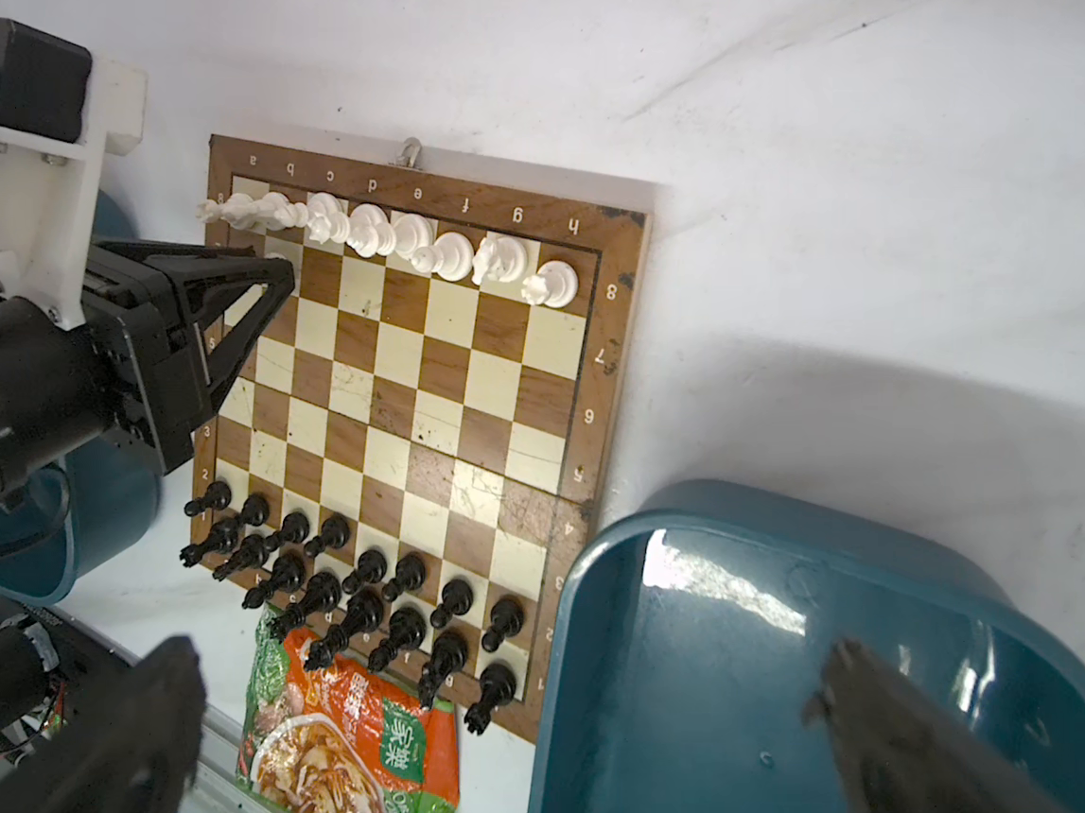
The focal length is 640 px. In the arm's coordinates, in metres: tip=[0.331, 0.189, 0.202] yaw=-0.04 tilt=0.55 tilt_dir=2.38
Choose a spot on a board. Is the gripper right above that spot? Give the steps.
Board: pixel (419, 406)
Where the gripper would land: (693, 389)
Offset right in the image ≈ -0.125 m
Offset up in the image ≈ -0.016 m
Image right, in the arm's axes = (cos(yaw), sin(yaw)) = (cos(-0.04), sin(-0.04)) = (0.999, -0.040)
Image up, in the arm's axes = (-sin(yaw), cos(yaw)) = (0.040, 0.999)
Move = offset right × image right + offset up × image up = -0.125 × (0.999, -0.040) + (-0.016) × (0.040, 0.999) = (-0.126, -0.011) m
Target = tip + move = (0.331, 0.189) + (-0.126, -0.011) = (0.205, 0.178) m
Distance to move = √((-0.126)² + (-0.011)²) = 0.126 m
Lined up (within 0.02 m)? 0.126 ≥ 0.02, so no
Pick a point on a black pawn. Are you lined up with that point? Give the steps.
Black pawn: pixel (495, 683)
Where the gripper would land: (693, 389)
Offset right in the image ≈ -0.084 m
Offset up in the image ≈ -0.134 m
Image right, in the arm's axes = (cos(yaw), sin(yaw)) = (cos(-0.04), sin(-0.04)) = (0.999, -0.040)
Image up, in the arm's axes = (-sin(yaw), cos(yaw)) = (0.040, 0.999)
Move = offset right × image right + offset up × image up = -0.084 × (0.999, -0.040) + (-0.134) × (0.040, 0.999) = (-0.089, -0.131) m
Target = tip + move = (0.331, 0.189) + (-0.089, -0.131) = (0.242, 0.058) m
Distance to move = √((-0.089)² + (-0.131)²) = 0.158 m
Lined up (within 0.02 m)? 0.158 ≥ 0.02, so no
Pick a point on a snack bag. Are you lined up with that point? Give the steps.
Snack bag: pixel (350, 757)
Where the gripper would land: (693, 389)
Offset right in the image ≈ -0.183 m
Offset up in the image ≈ -0.219 m
Image right, in the arm's axes = (cos(yaw), sin(yaw)) = (cos(-0.04), sin(-0.04)) = (0.999, -0.040)
Image up, in the arm's axes = (-sin(yaw), cos(yaw)) = (0.040, 0.999)
Move = offset right × image right + offset up × image up = -0.183 × (0.999, -0.040) + (-0.219) × (0.040, 0.999) = (-0.192, -0.211) m
Target = tip + move = (0.331, 0.189) + (-0.192, -0.211) = (0.139, -0.022) m
Distance to move = √((-0.192)² + (-0.211)²) = 0.285 m
Lined up (within 0.02 m)? 0.285 ≥ 0.02, so no
